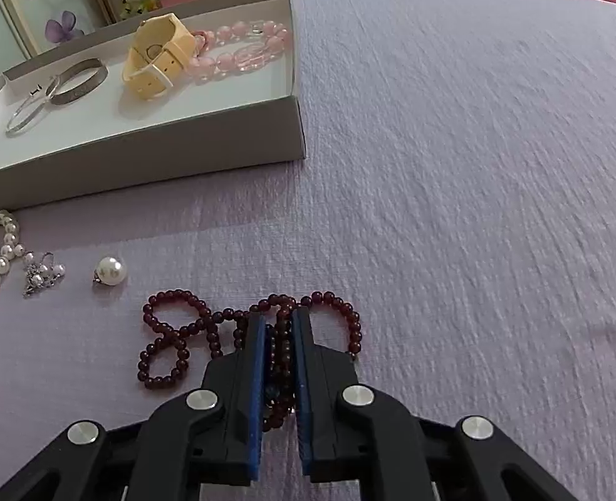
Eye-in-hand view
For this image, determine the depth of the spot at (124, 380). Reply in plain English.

Roughly 5.0 in.

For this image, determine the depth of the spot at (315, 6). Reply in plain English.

Roughly 12.2 in.

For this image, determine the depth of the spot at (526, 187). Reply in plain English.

Roughly 6.1 in.

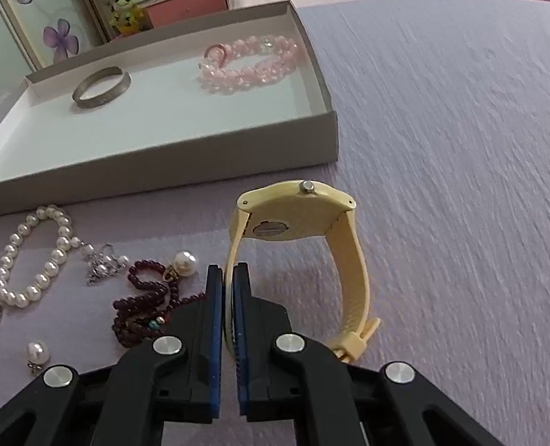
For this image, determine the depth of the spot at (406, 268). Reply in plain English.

Roughly 6.1 in.

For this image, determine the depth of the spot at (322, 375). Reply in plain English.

Roughly 2.8 in.

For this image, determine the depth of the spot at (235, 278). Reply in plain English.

Roughly 4.3 in.

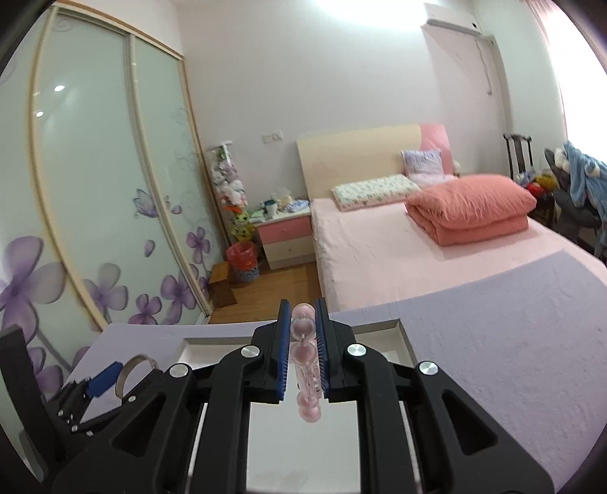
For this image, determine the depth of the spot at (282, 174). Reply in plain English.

Roughly 82.3 in.

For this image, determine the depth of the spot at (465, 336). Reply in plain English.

Roughly 9.7 in.

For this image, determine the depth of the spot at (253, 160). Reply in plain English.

Roughly 80.2 in.

